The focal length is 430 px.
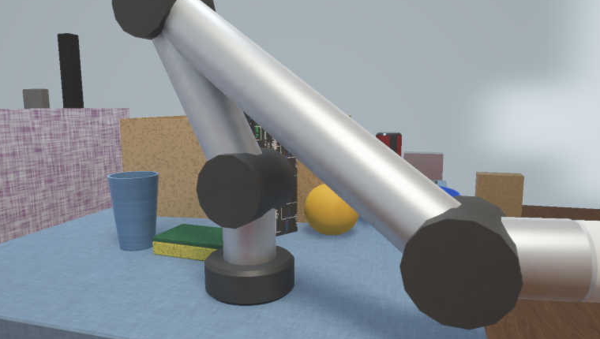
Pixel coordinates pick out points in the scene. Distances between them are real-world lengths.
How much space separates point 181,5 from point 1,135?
2.504 feet

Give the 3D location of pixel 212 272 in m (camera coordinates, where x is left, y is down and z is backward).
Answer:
(0.085, 0.100, -0.419)

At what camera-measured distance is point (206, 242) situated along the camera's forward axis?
53.1 cm

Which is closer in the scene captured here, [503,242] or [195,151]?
[503,242]

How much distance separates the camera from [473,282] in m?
0.267

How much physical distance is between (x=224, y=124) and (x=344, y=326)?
215 millimetres

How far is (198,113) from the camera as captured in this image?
1.382ft

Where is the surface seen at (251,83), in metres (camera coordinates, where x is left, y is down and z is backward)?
(0.041, -0.072, -0.364)

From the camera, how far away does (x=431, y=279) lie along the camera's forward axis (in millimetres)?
277

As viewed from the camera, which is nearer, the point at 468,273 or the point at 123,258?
the point at 468,273

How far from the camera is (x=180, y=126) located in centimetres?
72.3

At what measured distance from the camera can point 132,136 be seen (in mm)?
740

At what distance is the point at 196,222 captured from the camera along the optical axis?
2.340ft

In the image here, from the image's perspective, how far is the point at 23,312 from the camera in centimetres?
40.1

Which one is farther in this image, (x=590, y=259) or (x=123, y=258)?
(x=123, y=258)

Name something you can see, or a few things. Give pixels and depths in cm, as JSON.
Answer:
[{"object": "sponge", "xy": [188, 242], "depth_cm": 53.6}, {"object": "cup", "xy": [134, 207], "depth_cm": 55.9}]

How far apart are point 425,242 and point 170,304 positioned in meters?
0.262

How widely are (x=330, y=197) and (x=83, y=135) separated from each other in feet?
2.811
